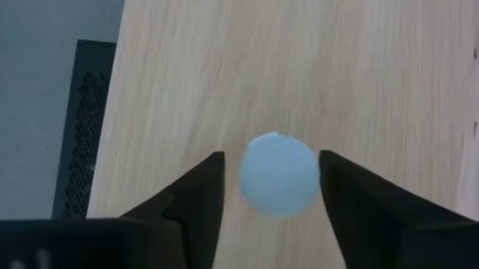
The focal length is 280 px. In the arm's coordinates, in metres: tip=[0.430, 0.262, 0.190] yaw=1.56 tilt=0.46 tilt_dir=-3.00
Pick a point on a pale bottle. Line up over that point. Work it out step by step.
Pale bottle: at (279, 174)
Where the gripper would land: (271, 164)
Gap right in the picture ≈ 0.002 m
Gap up in the picture ≈ -0.002 m
Picture right, in the arm's axes = (cos(yaw), sin(yaw)) = (cos(1.56), sin(1.56)) = (0.011, 1.000)
Picture up, in the arm's axes = (-sin(yaw), cos(yaw)) = (-1.000, 0.011)
Move = gap right × picture right + gap up × picture up = 0.002 × (0.011, 1.000) + (-0.002) × (-1.000, 0.011) = (0.002, 0.002) m
New position = tip + move = (0.430, 0.262) + (0.002, 0.002) = (0.432, 0.264) m
Distance to move = √(0.002² + 0.002²) = 0.003 m
Lined up already (within 0.02 m)? 0.003 < 0.02, so yes
